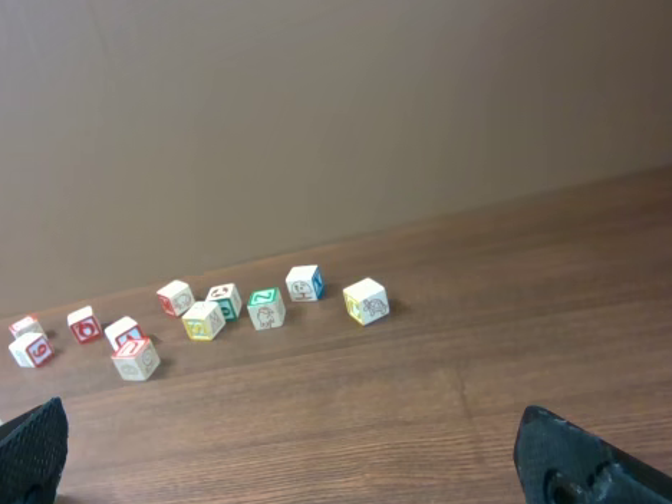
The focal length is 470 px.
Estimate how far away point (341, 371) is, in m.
0.394
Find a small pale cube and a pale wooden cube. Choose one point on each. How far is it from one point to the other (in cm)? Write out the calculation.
Small pale cube: at (364, 295), depth ≈ 43.9 cm
Pale wooden cube: at (204, 322), depth ≈ 48.4 cm
Difference in the image plane ≈ 16.2 cm
Depth difference = 48.4 - 43.9 = 4.5 cm
Straight-line distance = √(difference in the image plane² + depth difference²) = √(16.2² + 4.5²) = 16.8 cm
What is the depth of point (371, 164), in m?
0.590
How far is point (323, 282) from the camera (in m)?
0.542
